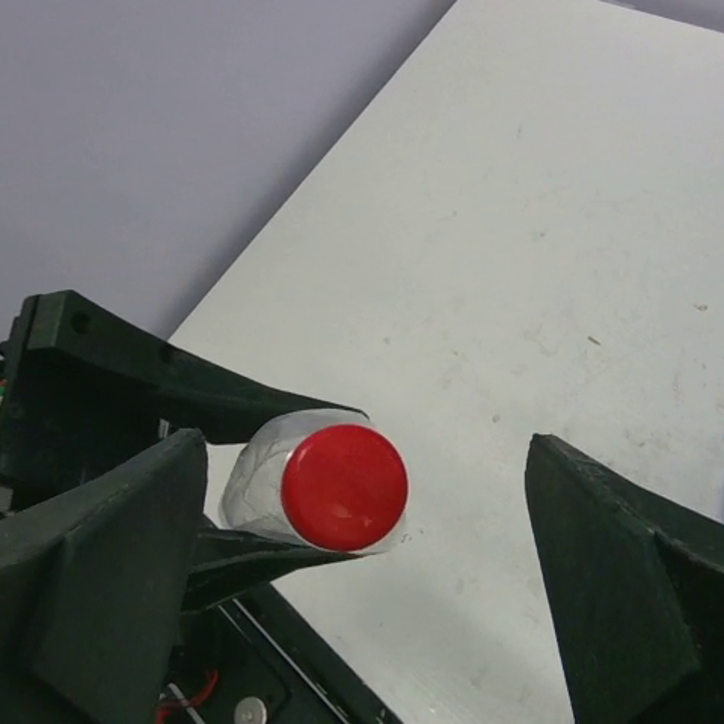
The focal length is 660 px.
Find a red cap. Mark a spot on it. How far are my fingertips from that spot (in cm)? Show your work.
Where the fingertips would meet: pixel (363, 441), depth ≈ 14.9 cm
Red cap: pixel (343, 493), depth ≈ 16.0 cm
Forward = object depth - fingertip depth = 16.0 - 14.9 = 1.1 cm
Right of the fingertips ≈ -0.5 cm
Down from the fingertips ≈ 1.4 cm
Straight-line distance = sqrt(forward^2 + right^2 + down^2) = sqrt(1.1^2 + (-0.5)^2 + 1.4^2) = 1.8 cm
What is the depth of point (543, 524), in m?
0.13
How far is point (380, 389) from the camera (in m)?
0.63
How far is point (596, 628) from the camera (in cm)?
10.2
